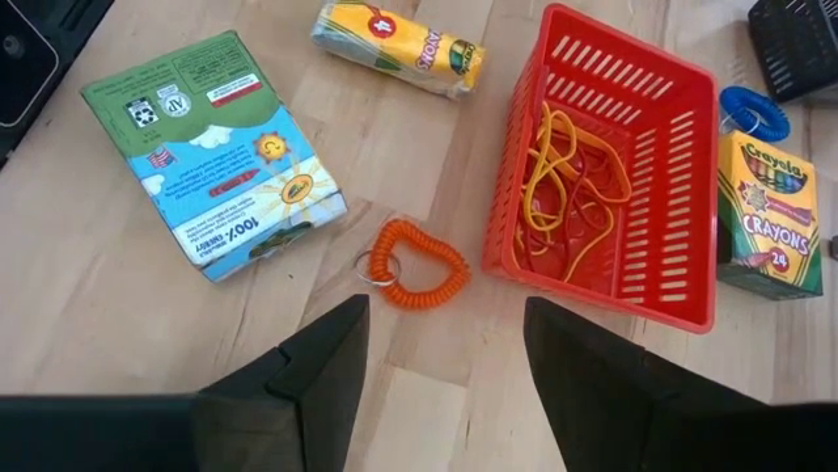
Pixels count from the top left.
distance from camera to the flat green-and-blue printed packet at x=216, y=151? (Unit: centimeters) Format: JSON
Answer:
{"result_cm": 19.2}
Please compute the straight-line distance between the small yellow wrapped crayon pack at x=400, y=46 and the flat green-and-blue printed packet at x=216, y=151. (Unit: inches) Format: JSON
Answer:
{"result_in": 4.4}
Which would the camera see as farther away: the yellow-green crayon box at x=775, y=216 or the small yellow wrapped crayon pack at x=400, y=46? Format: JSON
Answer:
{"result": "yellow-green crayon box"}
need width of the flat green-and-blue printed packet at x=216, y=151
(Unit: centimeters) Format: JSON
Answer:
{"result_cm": 7.2}
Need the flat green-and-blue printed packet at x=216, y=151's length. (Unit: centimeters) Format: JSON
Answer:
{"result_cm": 10.3}
